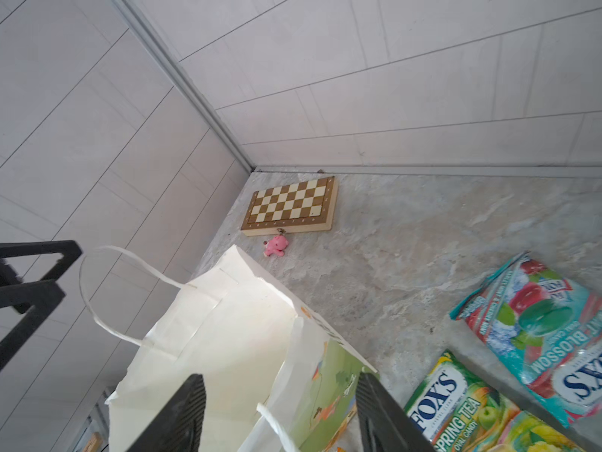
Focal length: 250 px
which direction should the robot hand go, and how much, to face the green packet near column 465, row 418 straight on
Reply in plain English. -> 214 millimeters right and 203 millimeters down in the tool frame.
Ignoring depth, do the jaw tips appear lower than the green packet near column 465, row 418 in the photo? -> No.
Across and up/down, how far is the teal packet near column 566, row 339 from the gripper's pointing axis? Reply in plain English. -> Aligning the claw with the teal packet near column 566, row 339 in the end effector's frame takes 317 millimeters right and 123 millimeters down.
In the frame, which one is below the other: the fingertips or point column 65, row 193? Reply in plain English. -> In the frame, the fingertips are below point column 65, row 193.
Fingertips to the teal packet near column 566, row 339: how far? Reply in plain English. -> I'd put it at 367 millimeters.
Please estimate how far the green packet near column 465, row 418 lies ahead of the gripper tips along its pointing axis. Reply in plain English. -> 107 millimeters in the pointing direction.
